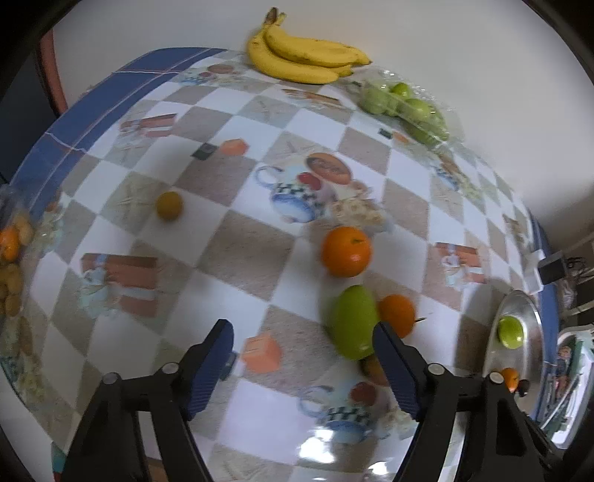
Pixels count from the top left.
Estimate the real-world distance between pixel (x=352, y=131) and pixel (x=307, y=216). Report lengths in centimetres. No need to be exact.
16 cm
Of pixel (x=352, y=131) and pixel (x=162, y=302), which has the smaller depth?
pixel (x=162, y=302)
Given 10 cm, is pixel (x=307, y=216) nearer the camera than that? Yes or no?
no
Please verify whether the lens is less than 40 cm from pixel (x=313, y=108). Yes or no?
yes
